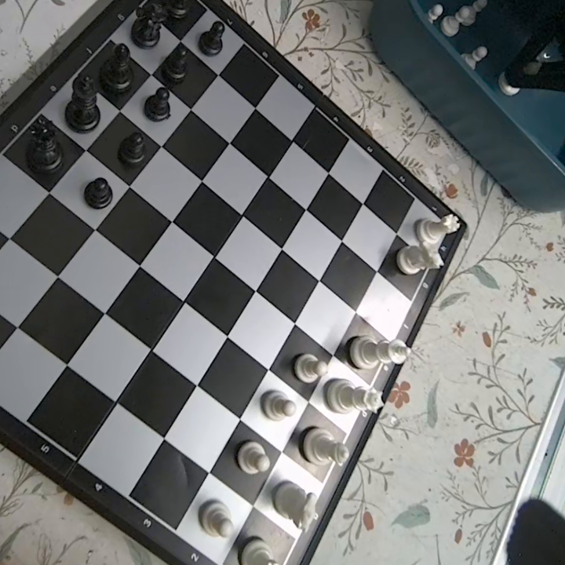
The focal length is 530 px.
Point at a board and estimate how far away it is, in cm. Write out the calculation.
Location: (147, 309)
Endpoints: (43, 472), (319, 92)
Apparent size = √((319 − 43)² + (472 − 92)²) = 470 px
Physical size ≈ 27.8 cm
Depth = focal length × physical size / apparent size = 530 × 27.8 / 470 = 31.3 cm
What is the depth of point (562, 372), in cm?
41.8
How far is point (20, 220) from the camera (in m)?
0.29
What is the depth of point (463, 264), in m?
0.41
